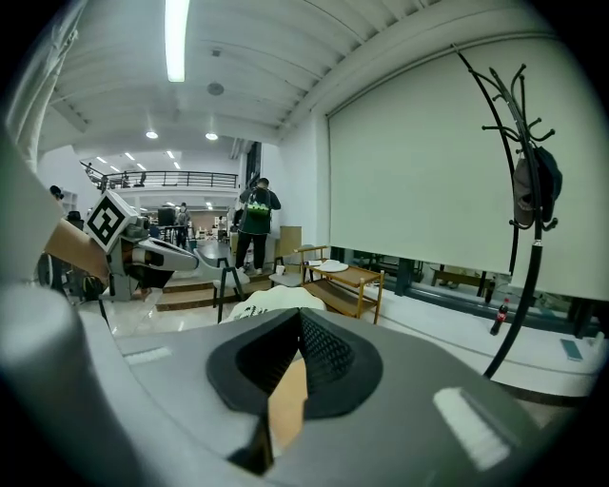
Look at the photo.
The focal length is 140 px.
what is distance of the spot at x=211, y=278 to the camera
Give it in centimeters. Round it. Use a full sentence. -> In this image, the depth of the spot at x=211, y=278 is roughly 117 cm.
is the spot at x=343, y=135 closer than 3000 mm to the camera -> yes
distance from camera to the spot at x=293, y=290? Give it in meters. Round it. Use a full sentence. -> The distance between the lens and the spot at x=293, y=290 is 1.26 m.
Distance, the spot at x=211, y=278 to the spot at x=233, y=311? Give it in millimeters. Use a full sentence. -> The real-world distance between the spot at x=211, y=278 and the spot at x=233, y=311 is approximately 362 mm.
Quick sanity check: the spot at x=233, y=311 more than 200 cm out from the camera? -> no
